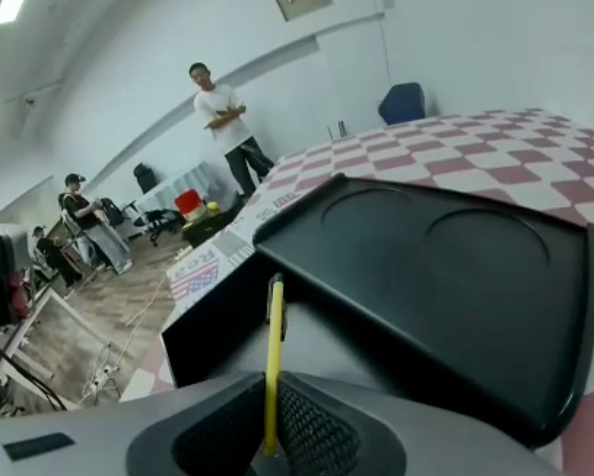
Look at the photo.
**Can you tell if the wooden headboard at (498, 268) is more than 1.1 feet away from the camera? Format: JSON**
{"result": null}

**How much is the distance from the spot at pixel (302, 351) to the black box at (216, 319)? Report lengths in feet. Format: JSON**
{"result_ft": 0.3}

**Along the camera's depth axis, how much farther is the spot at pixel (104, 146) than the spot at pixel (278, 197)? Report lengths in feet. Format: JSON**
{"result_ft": 7.4}

